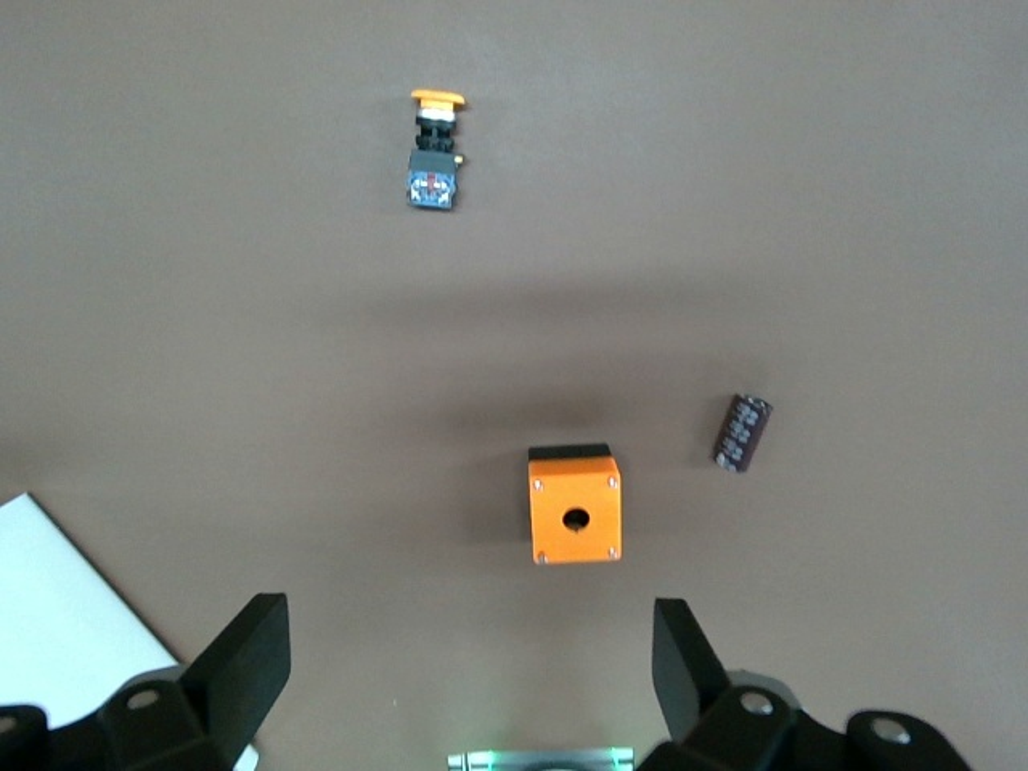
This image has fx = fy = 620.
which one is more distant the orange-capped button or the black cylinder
It's the black cylinder.
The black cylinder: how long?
around 6.4 centimetres
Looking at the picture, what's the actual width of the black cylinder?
My estimate is 3.3 centimetres.
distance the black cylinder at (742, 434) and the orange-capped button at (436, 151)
About 33.3 centimetres.
